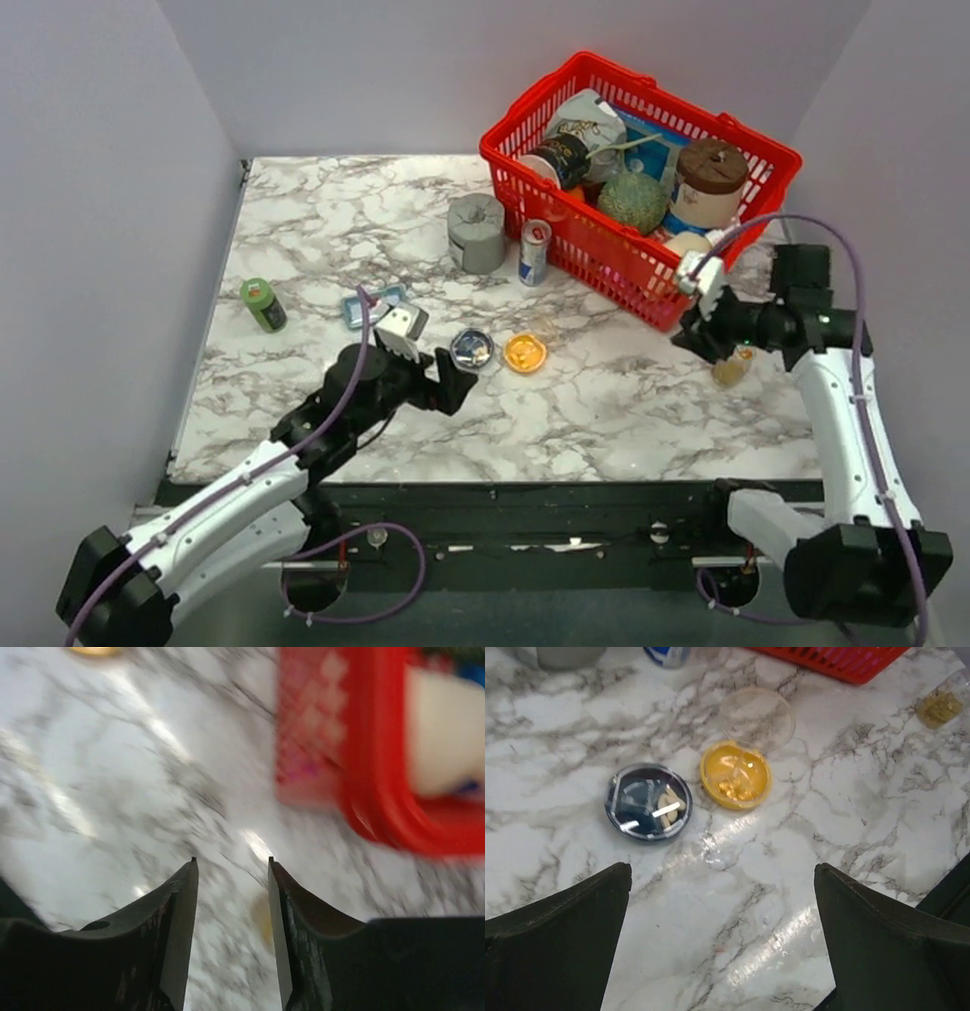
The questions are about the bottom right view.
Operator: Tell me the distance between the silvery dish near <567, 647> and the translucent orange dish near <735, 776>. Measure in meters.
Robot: About 0.195 m
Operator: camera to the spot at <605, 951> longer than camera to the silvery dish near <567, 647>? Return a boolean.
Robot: False
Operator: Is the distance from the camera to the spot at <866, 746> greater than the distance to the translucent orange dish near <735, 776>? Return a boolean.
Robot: True
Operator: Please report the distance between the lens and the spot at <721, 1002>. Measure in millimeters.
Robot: About 265 mm
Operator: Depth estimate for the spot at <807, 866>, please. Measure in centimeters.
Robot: About 33.1 cm
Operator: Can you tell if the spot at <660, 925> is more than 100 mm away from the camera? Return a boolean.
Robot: True
